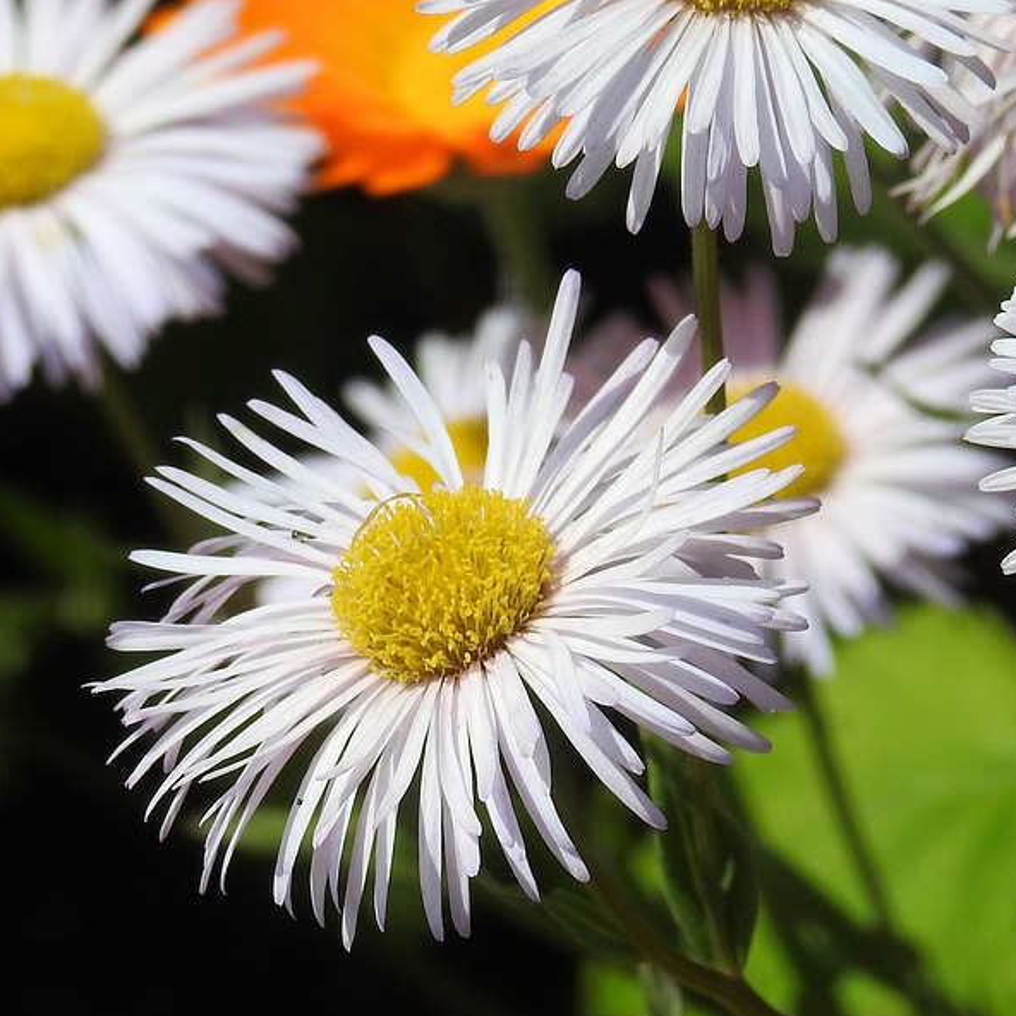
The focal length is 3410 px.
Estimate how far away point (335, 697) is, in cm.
17.8
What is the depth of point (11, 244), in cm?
23.5
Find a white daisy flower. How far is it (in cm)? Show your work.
Pixel: (459, 618)
Opposite edges: (136, 771), (788, 474)
Size in pixels = sqrt((788 - 136)^2 + (771 - 474)^2) = 716 px
Physical size ≈ 3.7 cm
Depth = focal length * physical size / size in pixels = 3410 * 3.7 / 716 = 17.6 cm
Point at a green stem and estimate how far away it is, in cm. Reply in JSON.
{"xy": [862, 850], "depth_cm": 23.6}
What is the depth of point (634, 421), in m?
0.18
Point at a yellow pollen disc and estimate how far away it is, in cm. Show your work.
Pixel: (441, 582)
Opposite edges: (340, 632), (544, 529)
Size in pixels = sqrt((544 - 340)^2 + (632 - 529)^2) = 229 px
Physical size ≈ 1.2 cm
Depth = focal length * physical size / size in pixels = 3410 * 1.2 / 229 = 17.9 cm
